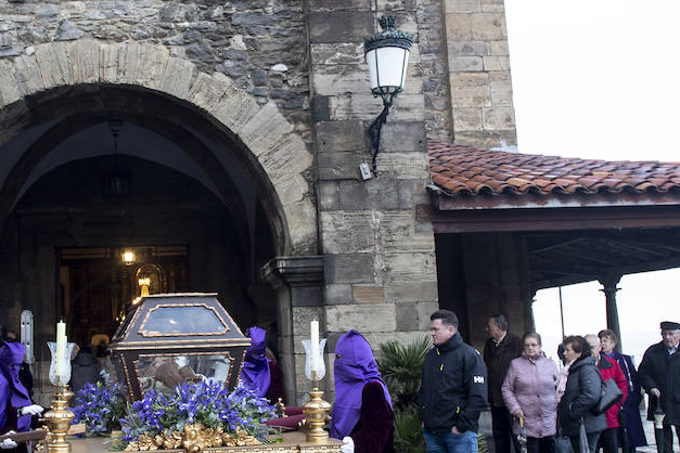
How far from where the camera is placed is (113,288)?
485 inches

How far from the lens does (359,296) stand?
8073 mm

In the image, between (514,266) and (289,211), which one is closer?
(289,211)

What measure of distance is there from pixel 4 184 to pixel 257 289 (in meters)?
3.66

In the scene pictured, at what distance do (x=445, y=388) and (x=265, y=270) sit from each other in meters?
2.87

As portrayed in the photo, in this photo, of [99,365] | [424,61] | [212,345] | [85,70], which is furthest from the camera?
[424,61]

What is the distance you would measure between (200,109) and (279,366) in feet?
9.52

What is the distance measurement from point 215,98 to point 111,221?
446 cm

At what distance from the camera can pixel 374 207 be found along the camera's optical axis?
824cm

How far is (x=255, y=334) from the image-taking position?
5511 mm

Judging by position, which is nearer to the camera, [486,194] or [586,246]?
[486,194]

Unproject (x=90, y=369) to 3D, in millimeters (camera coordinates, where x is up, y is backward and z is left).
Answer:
(-1742, -10036, 3032)

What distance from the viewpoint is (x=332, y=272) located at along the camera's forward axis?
8.05 metres

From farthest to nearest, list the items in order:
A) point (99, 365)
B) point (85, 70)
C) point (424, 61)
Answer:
point (424, 61) > point (99, 365) > point (85, 70)

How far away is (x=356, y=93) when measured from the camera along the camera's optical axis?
8.35 metres

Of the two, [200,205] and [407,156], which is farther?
[200,205]

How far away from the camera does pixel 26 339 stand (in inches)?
433

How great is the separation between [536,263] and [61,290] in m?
7.49

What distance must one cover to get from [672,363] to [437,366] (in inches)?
101

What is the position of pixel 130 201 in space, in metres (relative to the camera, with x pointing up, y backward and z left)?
(0.37, -12.01, 3.02)

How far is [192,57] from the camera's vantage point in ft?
26.9

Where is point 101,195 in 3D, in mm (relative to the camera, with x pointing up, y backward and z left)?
(442, -11782, 3392)

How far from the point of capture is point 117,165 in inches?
454
